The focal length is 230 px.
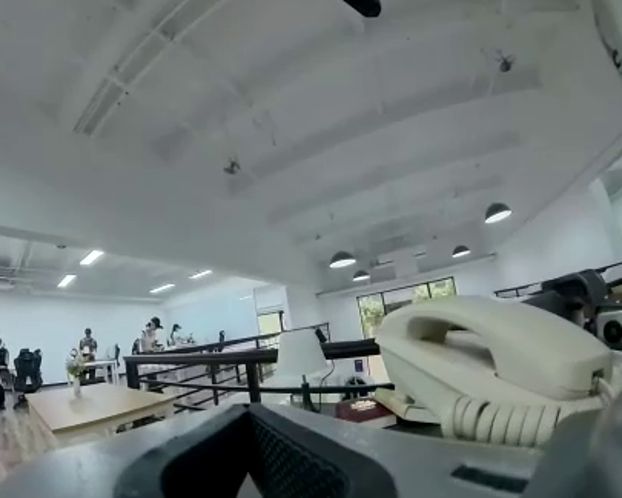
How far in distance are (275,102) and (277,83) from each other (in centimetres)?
26.7

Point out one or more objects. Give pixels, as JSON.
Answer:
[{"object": "handset", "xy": [486, 352]}]

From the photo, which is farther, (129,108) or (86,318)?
(86,318)

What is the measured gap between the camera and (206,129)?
2762 mm

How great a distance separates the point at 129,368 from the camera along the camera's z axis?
1.587m

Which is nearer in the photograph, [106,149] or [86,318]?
[106,149]

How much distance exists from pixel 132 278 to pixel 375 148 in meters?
6.688

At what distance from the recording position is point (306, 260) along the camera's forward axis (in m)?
7.207

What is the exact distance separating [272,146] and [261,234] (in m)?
2.027

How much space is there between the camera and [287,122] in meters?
3.228

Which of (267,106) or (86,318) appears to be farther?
(86,318)

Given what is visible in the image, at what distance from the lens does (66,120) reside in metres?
1.463

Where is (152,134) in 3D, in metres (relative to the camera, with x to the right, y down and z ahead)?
(-1.893, -1.578, 2.444)

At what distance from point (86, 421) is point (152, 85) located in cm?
297.8

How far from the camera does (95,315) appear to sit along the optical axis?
439.9cm

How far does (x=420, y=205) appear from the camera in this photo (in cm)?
595.1

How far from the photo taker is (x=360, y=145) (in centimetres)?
401.5

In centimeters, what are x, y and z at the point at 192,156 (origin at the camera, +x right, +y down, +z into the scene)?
(-165.4, -145.1, 310.0)
